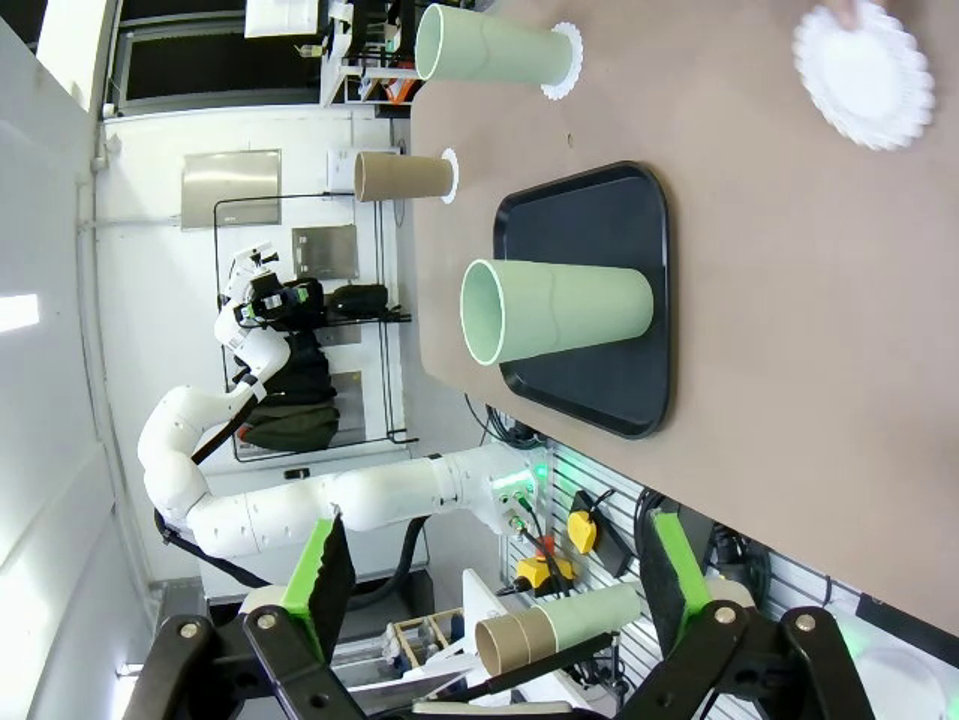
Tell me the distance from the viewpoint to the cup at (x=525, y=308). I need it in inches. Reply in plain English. From the look of it, the cup at (x=525, y=308) is 16.2 in from the camera.
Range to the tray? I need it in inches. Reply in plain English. The distance between the lens and the tray is 20.6 in.
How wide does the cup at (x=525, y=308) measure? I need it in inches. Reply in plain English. The cup at (x=525, y=308) is approximately 2.8 in in width.
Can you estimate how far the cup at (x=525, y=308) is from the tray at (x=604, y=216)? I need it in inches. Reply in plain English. Measured point to point, the tray at (x=604, y=216) and the cup at (x=525, y=308) are 7.1 in apart.
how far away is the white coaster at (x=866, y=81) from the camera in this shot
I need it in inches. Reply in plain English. The camera's distance to the white coaster at (x=866, y=81) comes out to 9.6 in.
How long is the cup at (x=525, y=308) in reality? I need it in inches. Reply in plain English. In the real world, the longest dimension of the cup at (x=525, y=308) is about 6.8 in.
